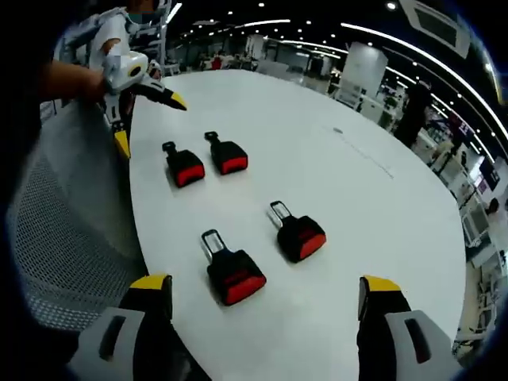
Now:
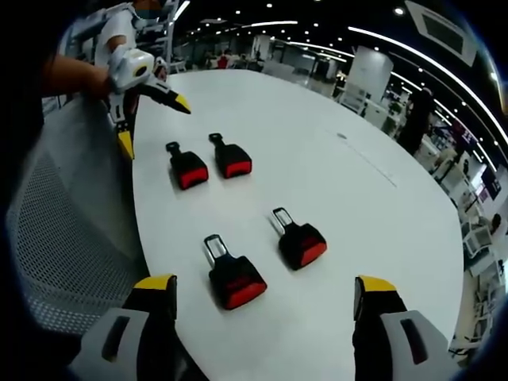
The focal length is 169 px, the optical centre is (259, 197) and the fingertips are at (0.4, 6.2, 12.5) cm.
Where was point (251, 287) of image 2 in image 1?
[250, 281]
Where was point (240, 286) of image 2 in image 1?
[238, 280]
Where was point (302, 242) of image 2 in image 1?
[300, 234]
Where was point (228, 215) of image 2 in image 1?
[225, 210]
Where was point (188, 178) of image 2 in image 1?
[185, 176]
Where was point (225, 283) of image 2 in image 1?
[223, 278]
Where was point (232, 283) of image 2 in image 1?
[230, 277]
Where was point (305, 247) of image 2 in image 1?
[304, 239]
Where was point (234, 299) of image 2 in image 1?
[233, 294]
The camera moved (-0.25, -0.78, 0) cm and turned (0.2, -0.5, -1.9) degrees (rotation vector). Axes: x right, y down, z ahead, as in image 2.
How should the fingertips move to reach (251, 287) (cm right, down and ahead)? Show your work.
Same point in image 1: (250, 281)
Lens distortion: small
Corrected for the turn = (250, 281) rotated by (-0.2, 0.5, 1.9) degrees = (249, 281)
Shift in y = 281 − 287 = -6 px, too small to triangulate
Estimated depth ≈ 15.5 cm
Right of the camera ≈ -0.8 cm
Down from the camera ≈ 9.3 cm
From the fingertips = (right, down, depth) − fingertips = (-0.8, 9.3, 15.5) − (0.4, 6.2, 12.5) = (-1.2, 3.1, 3.0) cm
Between the fingers? no
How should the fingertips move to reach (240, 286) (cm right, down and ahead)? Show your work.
Same point in image 1: (238, 280)
Lens distortion: small
Corrected for the turn = (238, 280) rotated by (-0.2, 0.5, 1.9) degrees = (237, 280)
Shift in y = 280 − 286 = -6 px, too small to triangulate
Estimated depth ≈ 15.3 cm
Right of the camera ≈ -1.9 cm
Down from the camera ≈ 9.0 cm
From the fingertips = (right, down, depth) − fingertips = (-1.9, 9.0, 15.3) − (0.4, 6.2, 12.5) = (-2.3, 2.8, 2.8) cm
Between the fingers? no
